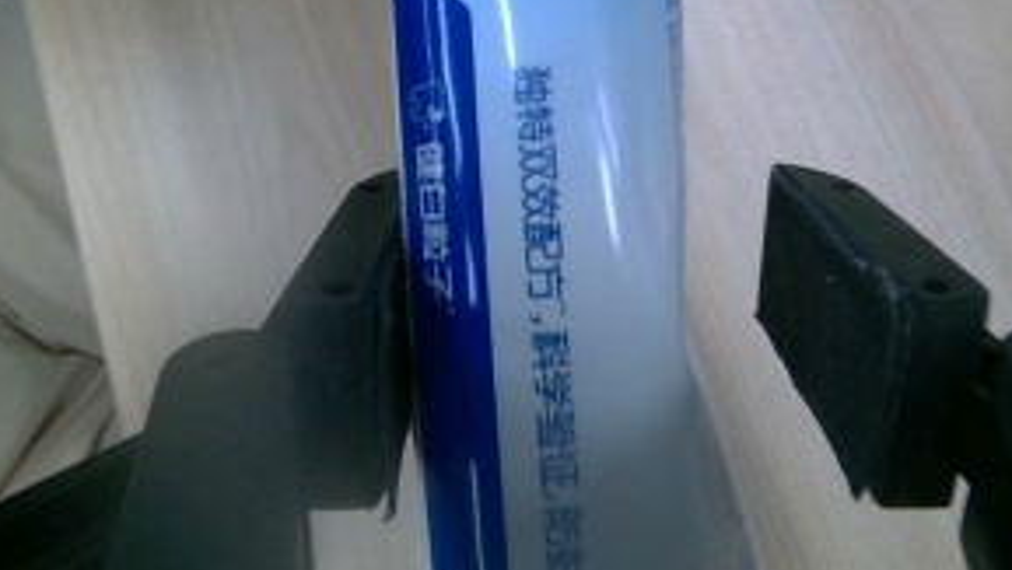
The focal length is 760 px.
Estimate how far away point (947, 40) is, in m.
0.180
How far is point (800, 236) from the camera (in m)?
0.092
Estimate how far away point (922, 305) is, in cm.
7.1
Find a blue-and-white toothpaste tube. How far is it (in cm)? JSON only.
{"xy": [576, 484], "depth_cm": 7.4}
